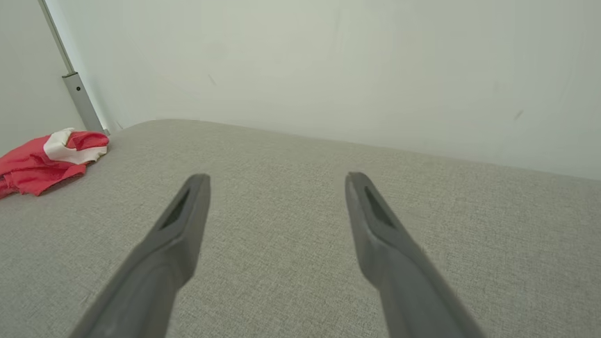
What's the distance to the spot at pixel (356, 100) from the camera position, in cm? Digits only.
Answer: 56.9
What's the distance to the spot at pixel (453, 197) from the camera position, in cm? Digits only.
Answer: 30.9
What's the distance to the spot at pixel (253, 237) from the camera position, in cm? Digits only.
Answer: 28.4
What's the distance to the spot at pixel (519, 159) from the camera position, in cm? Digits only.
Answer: 48.9
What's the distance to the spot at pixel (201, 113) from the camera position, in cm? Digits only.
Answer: 78.6
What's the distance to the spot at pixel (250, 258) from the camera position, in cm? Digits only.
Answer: 26.7
